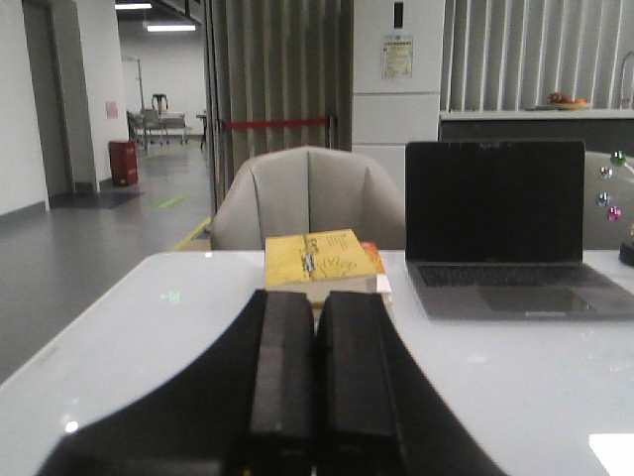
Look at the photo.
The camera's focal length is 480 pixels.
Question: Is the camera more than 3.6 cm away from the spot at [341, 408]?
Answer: yes

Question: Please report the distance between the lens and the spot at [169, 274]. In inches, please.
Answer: The spot at [169, 274] sits about 32.7 in away.

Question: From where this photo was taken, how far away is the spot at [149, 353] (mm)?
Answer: I'd estimate 573 mm.

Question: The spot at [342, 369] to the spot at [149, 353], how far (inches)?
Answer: Straight line: 21.4 in.

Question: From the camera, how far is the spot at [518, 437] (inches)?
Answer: Roughly 16.5 in from the viewpoint.

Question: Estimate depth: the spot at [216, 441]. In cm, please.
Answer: Estimated at 6.6 cm.

